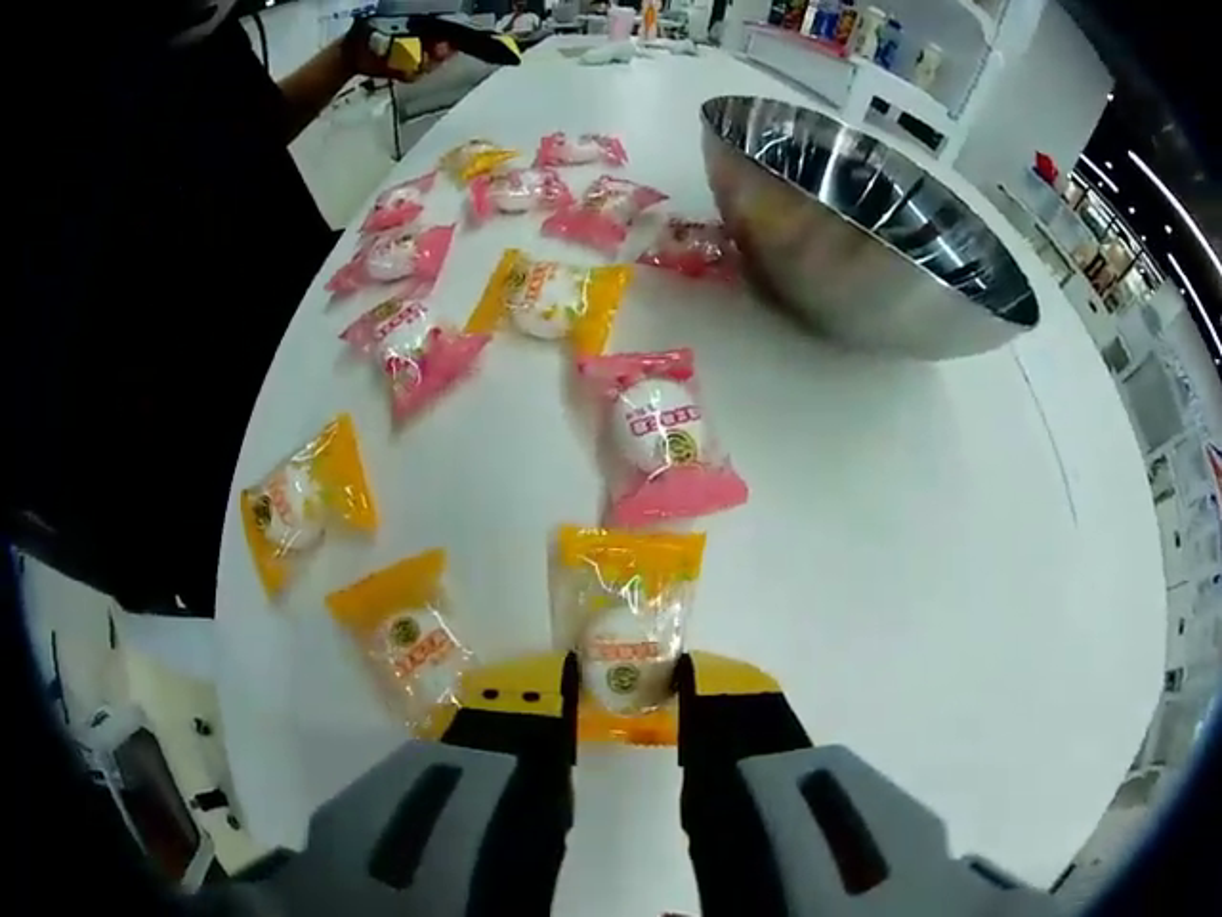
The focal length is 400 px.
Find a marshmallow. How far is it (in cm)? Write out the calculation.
Position in the image: (659, 430)
Opposite edges: (614, 435), (701, 413)
Apparent span = √((701 - 614)² + (435 - 413)²) = 90 px
True span ≈ 3.2 cm
Distance from the camera = focal length × true span / apparent span = 400 × 3.2 / 90 = 14.2 cm
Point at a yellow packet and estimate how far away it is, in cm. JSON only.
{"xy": [554, 300], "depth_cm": 16.0}
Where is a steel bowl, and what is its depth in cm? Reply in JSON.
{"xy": [854, 239], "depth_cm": 9.9}
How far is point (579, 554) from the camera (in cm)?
10.9
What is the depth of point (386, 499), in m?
0.136
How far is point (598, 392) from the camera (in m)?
0.152
